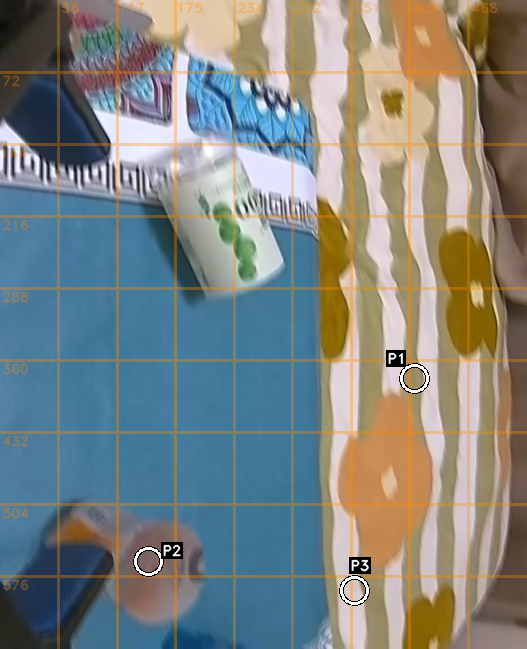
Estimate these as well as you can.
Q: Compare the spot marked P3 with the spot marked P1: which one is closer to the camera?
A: the spot marked P3
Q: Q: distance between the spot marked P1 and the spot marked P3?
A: about 38.2 cm
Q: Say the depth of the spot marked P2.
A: about 27.9 cm
